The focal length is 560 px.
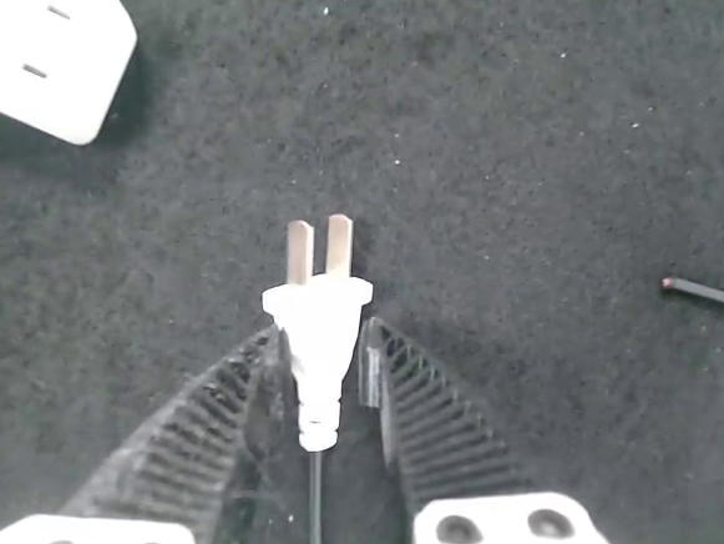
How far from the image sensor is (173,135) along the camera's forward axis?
0.12 meters

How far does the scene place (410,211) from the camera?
0.13 metres

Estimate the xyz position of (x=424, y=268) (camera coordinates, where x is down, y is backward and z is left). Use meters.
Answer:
(-0.001, -0.133, -0.015)

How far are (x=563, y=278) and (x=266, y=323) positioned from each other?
72mm

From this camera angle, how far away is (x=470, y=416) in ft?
0.32

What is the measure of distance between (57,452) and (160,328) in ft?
0.12

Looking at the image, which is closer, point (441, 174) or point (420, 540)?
point (420, 540)

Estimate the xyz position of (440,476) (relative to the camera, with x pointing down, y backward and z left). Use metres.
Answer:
(0.031, -0.086, -0.012)

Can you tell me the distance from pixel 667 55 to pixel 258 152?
0.10 meters

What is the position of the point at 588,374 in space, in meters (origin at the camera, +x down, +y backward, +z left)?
(0.025, -0.139, -0.055)

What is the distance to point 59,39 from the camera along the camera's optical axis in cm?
10.1

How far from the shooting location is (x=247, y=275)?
12.7cm

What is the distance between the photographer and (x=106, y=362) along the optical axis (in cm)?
12.4

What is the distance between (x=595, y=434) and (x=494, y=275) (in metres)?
0.05

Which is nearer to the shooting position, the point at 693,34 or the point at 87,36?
the point at 87,36

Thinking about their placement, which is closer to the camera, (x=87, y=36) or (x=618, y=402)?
(x=87, y=36)

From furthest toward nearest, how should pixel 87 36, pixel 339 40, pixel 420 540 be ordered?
pixel 339 40 → pixel 87 36 → pixel 420 540

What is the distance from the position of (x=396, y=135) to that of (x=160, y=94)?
0.176 ft

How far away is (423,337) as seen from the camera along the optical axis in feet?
0.44

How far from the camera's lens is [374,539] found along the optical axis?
134 mm

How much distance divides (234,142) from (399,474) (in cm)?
7.9

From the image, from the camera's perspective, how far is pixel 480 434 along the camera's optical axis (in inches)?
3.70

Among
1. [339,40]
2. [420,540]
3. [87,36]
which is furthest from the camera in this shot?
[339,40]
